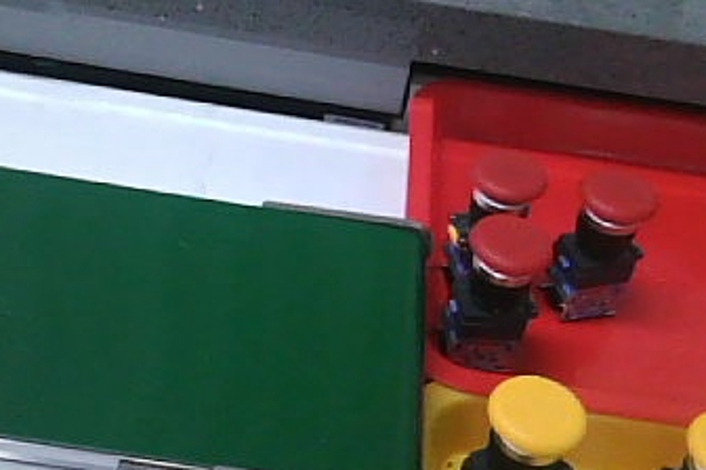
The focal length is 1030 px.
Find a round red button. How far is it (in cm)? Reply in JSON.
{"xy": [509, 244], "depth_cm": 46.1}
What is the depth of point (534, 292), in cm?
54.8
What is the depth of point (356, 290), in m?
0.444
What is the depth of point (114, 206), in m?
0.464
